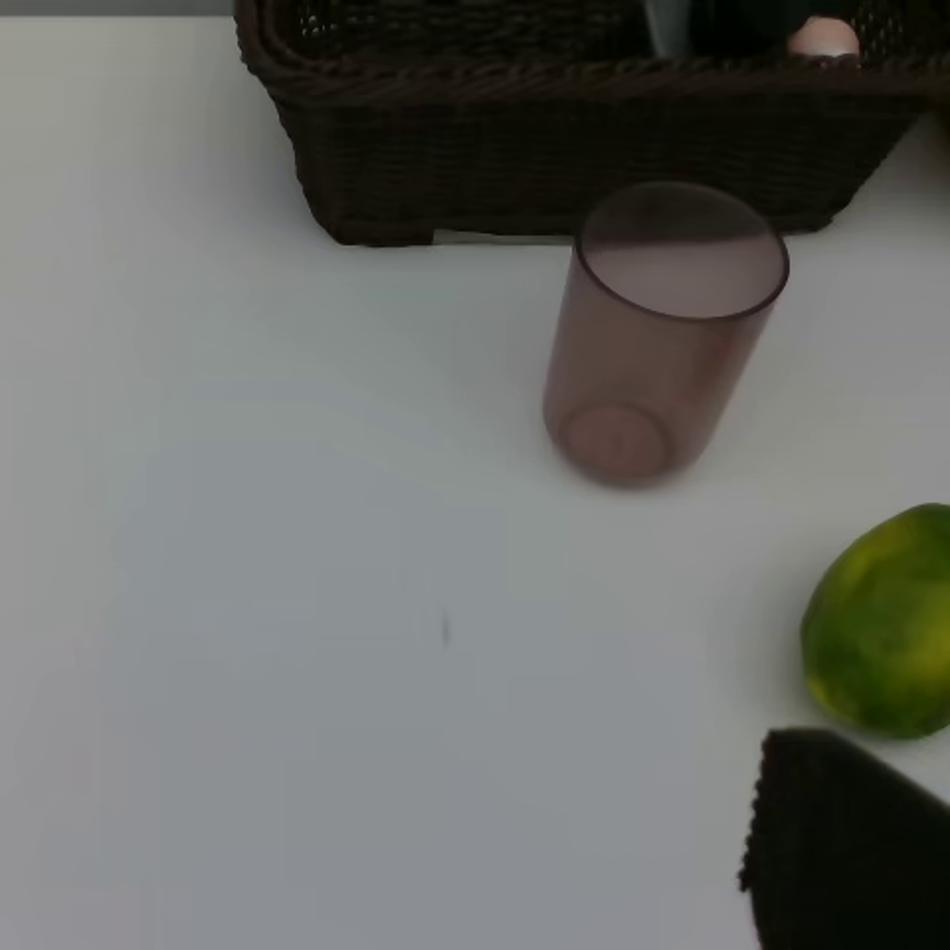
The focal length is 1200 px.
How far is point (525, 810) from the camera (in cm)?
36.4
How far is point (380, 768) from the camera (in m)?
0.371
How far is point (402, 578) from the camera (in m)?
0.417
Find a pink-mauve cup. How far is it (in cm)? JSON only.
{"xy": [658, 329], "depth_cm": 37.1}
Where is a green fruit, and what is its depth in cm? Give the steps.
Position in the image: (885, 620)
Edge pixels: (874, 527), (874, 733)
Apparent size = 733 - 527 = 206 px
Real size ≈ 6.1 cm
Distance = focal length × real size / apparent size = 1200 × 6.1 / 206 = 35.5 cm
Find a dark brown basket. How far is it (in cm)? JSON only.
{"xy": [515, 139], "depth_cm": 46.4}
